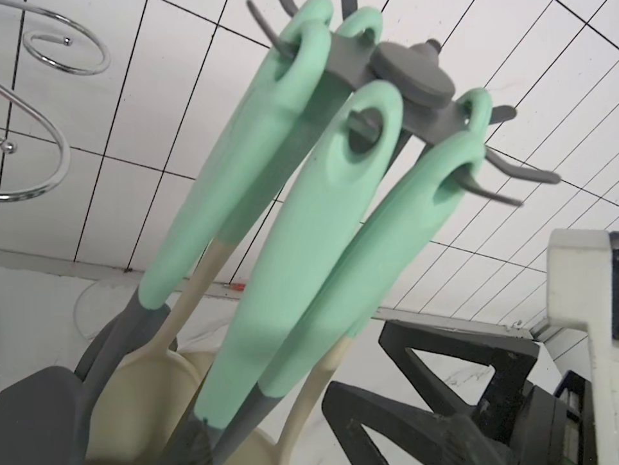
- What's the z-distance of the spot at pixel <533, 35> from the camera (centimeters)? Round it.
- Approximately 43 centimeters
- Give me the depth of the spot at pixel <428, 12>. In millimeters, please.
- Approximately 394 millimeters
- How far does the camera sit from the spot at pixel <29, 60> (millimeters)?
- Approximately 374 millimeters
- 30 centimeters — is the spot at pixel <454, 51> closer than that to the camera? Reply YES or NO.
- NO
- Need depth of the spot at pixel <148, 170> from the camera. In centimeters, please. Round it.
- Approximately 47 centimeters
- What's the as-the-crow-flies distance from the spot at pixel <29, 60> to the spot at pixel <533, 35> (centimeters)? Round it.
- Approximately 48 centimeters
